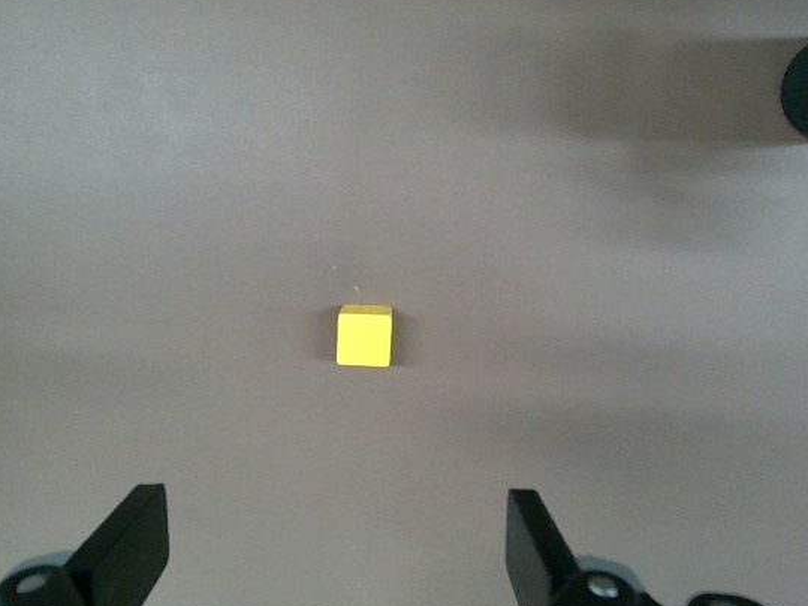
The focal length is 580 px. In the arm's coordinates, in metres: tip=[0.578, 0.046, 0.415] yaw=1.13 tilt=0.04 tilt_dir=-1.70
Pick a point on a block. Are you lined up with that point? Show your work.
Block: at (364, 335)
Where the gripper would land: (381, 298)
Gap right in the image: about -0.015 m
Gap up in the image: about -0.027 m
Image right, in the arm's axes = (cos(yaw), sin(yaw)) = (cos(1.13), sin(1.13)) = (0.427, 0.904)
Image up, in the arm's axes = (-sin(yaw), cos(yaw)) = (-0.904, 0.427)
Move = gap right * image right + gap up * image up = -0.015 * (0.427, 0.904) + (-0.027) * (-0.904, 0.427) = (0.018, -0.025) m
New position = tip + move = (0.578, 0.046) + (0.018, -0.025) = (0.596, 0.021) m
Length of the move = sqrt(0.018^2 + (-0.025)^2) = 0.031 m
Lined up (within 0.02 m)? 0.031 >= 0.02, so no
